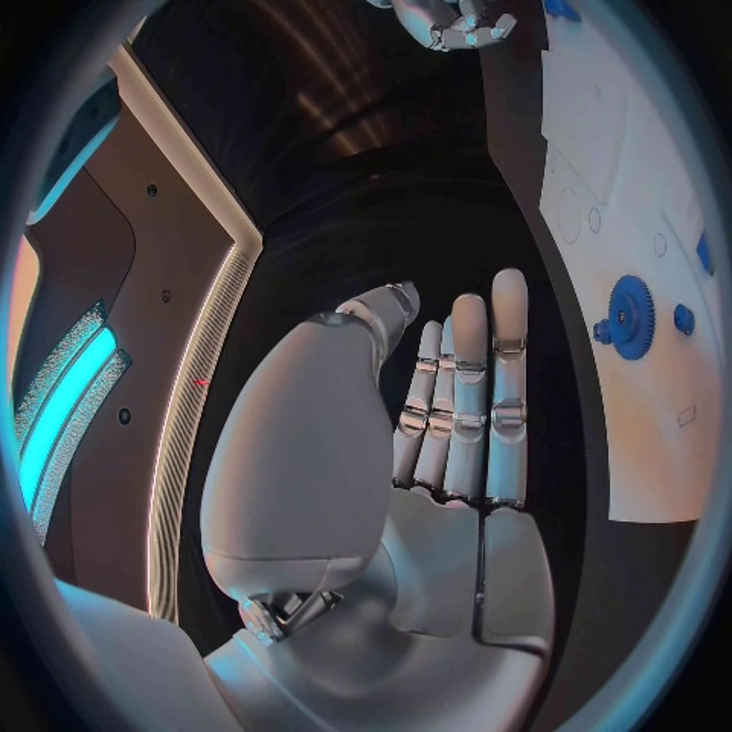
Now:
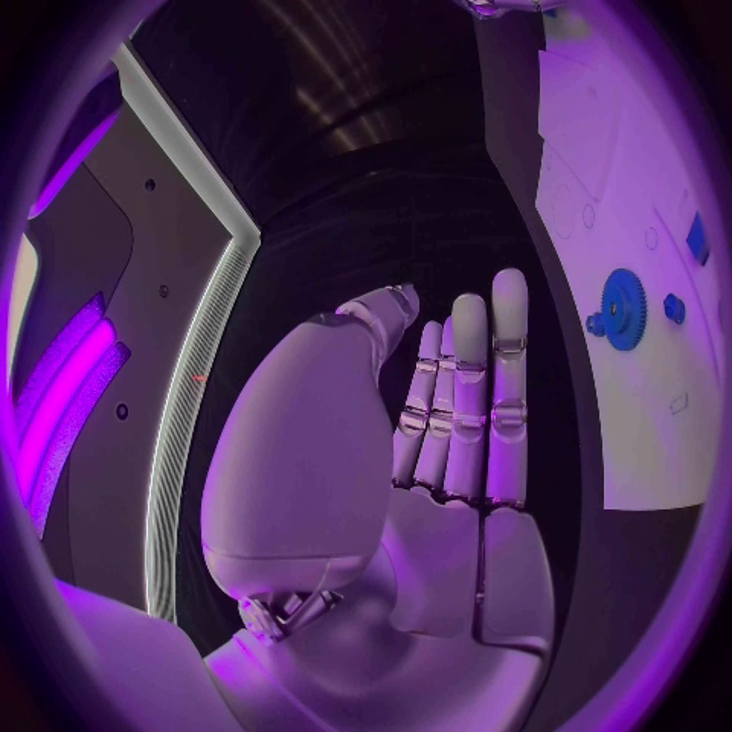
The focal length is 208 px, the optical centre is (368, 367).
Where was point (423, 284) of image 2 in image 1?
[424, 285]
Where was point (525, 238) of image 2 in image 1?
[528, 241]
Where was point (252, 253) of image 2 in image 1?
[254, 259]
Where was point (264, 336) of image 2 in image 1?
[266, 341]
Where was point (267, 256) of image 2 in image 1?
[269, 262]
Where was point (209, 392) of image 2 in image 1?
[211, 396]
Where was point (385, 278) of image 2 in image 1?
[386, 278]
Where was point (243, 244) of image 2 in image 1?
[245, 249]
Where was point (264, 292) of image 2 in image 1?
[266, 296]
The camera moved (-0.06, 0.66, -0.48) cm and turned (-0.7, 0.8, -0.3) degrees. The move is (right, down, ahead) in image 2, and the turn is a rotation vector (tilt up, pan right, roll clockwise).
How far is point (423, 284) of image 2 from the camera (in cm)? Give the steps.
Same point in image 1: (424, 285)
Lens distortion: too large to triangulate
Depth ≈ 74.5 cm
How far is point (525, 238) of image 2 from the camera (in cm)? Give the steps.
Same point in image 1: (528, 241)
Lens distortion: too large to triangulate
Depth ≈ 59.7 cm
